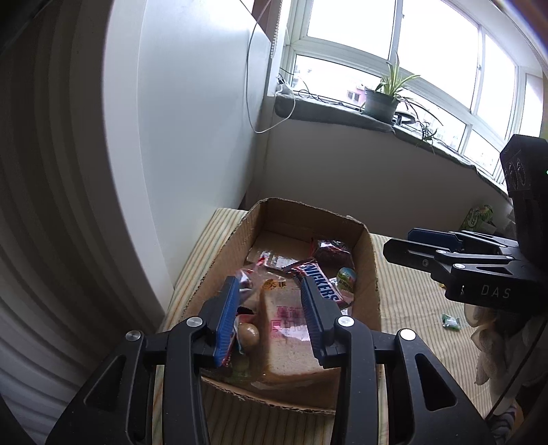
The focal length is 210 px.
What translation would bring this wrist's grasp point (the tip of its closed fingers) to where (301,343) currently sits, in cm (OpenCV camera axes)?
(2.9, 7.1, 4.0)

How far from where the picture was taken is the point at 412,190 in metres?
0.721

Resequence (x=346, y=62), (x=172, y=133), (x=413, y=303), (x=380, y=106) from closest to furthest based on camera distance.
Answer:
(x=172, y=133) < (x=413, y=303) < (x=380, y=106) < (x=346, y=62)

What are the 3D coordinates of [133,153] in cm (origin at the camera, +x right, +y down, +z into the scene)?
(-9.7, -5.3, 12.1)

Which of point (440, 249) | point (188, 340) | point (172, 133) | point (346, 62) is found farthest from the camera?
point (346, 62)

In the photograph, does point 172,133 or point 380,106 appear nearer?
point 172,133

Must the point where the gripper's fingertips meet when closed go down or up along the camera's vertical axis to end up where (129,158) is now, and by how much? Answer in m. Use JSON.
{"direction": "up", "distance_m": 0.083}

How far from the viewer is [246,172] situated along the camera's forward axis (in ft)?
2.068

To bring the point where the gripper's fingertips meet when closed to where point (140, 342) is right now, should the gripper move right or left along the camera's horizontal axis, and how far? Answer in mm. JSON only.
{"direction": "left", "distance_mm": 47}

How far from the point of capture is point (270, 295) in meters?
0.210

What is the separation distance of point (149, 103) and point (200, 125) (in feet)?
0.391

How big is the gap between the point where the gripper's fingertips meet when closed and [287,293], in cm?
8.8

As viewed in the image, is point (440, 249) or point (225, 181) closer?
point (440, 249)

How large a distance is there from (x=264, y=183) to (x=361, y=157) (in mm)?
389

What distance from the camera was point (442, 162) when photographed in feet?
2.041

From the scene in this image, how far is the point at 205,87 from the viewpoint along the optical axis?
213 mm

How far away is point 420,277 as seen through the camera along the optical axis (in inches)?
12.02

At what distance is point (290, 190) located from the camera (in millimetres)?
816

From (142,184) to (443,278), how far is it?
21.9 centimetres

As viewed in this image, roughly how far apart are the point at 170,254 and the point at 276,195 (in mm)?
646

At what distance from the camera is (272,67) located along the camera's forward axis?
579mm

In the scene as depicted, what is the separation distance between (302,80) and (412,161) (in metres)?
0.943

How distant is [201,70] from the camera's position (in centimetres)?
18.5

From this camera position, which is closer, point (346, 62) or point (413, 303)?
point (413, 303)

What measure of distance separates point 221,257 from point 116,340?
0.940 feet

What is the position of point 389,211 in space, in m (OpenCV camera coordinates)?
(0.510, -0.071, 0.793)

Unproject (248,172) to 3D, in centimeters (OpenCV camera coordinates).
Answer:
(-7.0, -18.0, 65.9)
